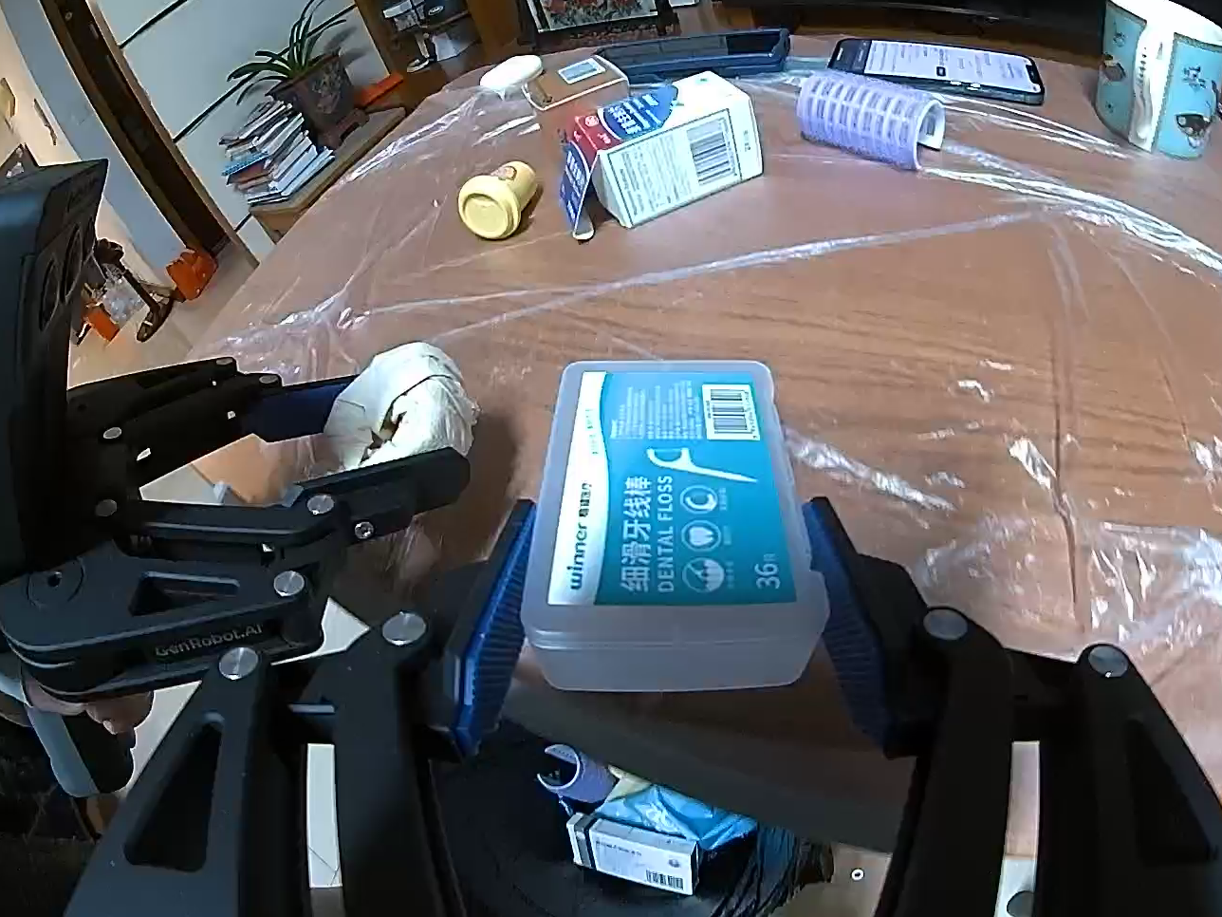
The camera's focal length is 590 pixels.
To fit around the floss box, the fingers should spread 5.1 cm.
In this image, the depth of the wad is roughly 16.2 cm.
